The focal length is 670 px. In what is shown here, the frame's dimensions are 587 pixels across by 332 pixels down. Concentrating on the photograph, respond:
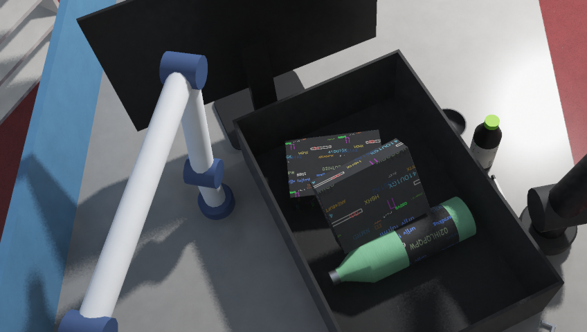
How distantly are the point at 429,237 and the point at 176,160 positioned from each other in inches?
24.39

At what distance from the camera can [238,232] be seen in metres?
1.474

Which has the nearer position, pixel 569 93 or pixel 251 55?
pixel 251 55

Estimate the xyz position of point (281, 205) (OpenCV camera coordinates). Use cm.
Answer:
(-2.7, 8.9, 149.2)

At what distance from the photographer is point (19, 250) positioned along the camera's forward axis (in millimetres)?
1271

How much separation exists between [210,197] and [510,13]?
907mm

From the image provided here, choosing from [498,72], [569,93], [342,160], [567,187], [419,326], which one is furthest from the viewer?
[569,93]

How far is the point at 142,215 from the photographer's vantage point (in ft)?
3.485

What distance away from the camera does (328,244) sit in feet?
4.714

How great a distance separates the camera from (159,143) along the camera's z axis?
1.100m

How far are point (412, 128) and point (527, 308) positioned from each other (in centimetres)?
50.3

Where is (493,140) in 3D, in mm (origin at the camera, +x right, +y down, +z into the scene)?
(416, -52, 1384)

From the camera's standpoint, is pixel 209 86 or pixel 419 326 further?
pixel 209 86

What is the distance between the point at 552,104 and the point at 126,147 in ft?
3.331

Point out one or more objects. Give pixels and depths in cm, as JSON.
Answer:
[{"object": "box", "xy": [371, 195], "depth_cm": 130.7}, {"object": "bottle", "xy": [408, 243], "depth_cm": 133.1}, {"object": "monitor", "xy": [228, 46], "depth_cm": 138.4}]

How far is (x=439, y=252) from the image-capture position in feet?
4.611

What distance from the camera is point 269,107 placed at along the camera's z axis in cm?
142.4

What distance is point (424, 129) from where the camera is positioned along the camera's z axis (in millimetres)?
1509
